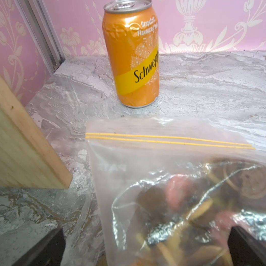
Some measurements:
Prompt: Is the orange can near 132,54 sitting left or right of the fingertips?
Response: Should be left.

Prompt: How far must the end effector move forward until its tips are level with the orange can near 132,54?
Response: About 150 mm.

